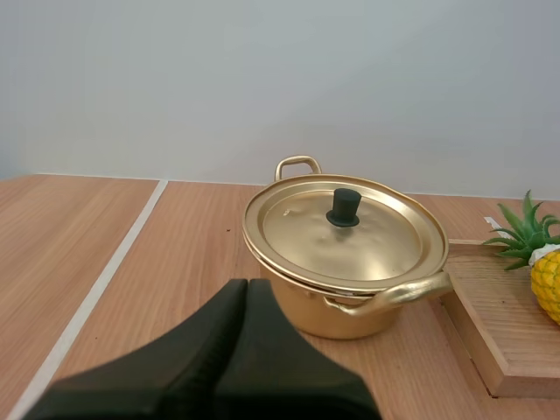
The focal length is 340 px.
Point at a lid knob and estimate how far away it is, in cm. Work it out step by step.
Pixel: (346, 199)
Endpoints: (342, 227), (345, 188)
Span in the image = sqrt((345 - 342)**2 + (227 - 188)**2) = 39 px
Actual span ~ 3.2 cm
Depth = focal length * actual span / span in the image = 340 * 3.2 / 39 = 27.9 cm
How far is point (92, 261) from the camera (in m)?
0.334
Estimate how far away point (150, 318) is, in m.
0.280
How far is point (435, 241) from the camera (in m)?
0.272
